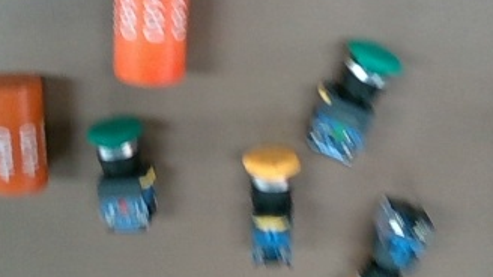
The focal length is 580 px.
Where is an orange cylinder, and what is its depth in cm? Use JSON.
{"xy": [8, 100], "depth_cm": 38.9}
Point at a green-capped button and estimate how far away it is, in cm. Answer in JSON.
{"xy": [111, 133], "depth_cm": 40.6}
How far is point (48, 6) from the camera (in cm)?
41.0
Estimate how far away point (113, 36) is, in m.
0.41
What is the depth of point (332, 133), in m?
0.39
